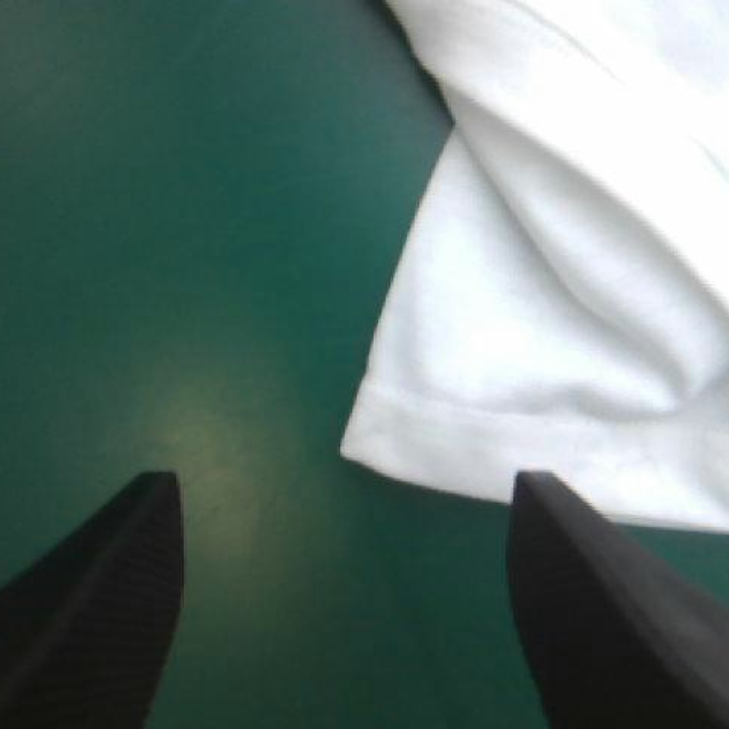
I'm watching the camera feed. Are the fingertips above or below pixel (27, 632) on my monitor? Above
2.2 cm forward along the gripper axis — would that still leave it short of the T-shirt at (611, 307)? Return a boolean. True
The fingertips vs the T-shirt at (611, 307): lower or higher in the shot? Lower
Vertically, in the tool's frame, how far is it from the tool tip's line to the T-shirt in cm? 1.8 cm up
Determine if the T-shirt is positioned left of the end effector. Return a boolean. False
